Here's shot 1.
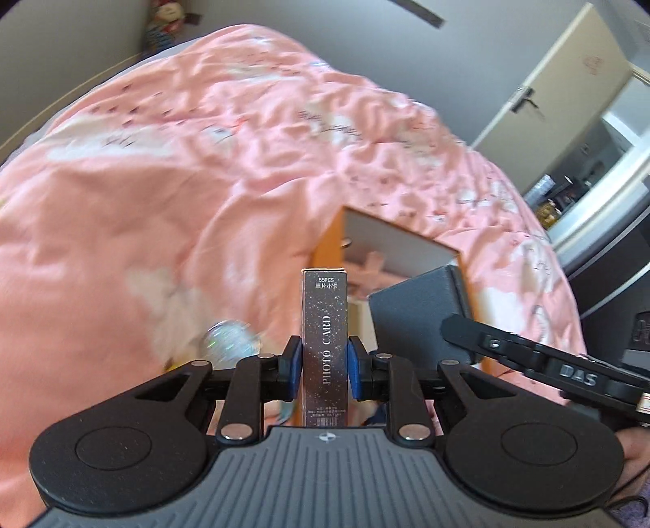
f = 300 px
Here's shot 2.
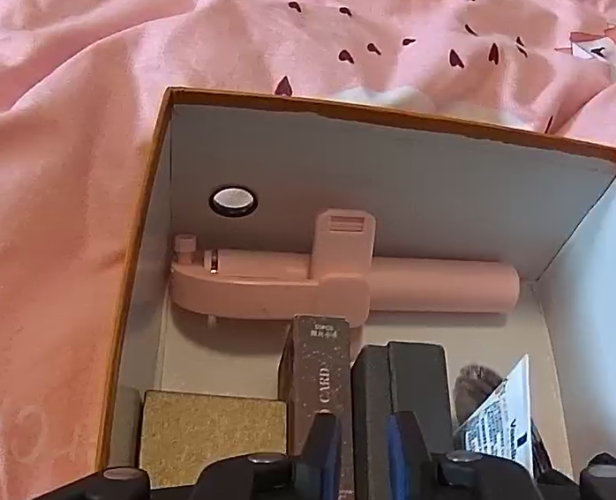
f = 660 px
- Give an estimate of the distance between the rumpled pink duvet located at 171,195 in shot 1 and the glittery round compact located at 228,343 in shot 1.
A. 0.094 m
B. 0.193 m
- B
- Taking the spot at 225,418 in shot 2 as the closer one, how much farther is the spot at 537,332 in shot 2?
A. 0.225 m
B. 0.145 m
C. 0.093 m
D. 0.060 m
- C
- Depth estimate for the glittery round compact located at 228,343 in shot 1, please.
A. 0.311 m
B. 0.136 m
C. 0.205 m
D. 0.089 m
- A
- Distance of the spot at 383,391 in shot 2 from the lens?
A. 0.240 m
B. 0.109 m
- A
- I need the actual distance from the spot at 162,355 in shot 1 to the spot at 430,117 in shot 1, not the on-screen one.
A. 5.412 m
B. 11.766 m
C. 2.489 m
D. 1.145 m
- D
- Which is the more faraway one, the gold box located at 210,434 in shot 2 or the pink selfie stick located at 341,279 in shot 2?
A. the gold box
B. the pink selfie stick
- B
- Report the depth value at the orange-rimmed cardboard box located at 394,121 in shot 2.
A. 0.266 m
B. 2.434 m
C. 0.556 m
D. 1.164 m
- A
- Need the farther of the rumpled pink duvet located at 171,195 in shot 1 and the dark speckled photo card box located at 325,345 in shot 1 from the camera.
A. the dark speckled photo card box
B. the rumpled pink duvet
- B
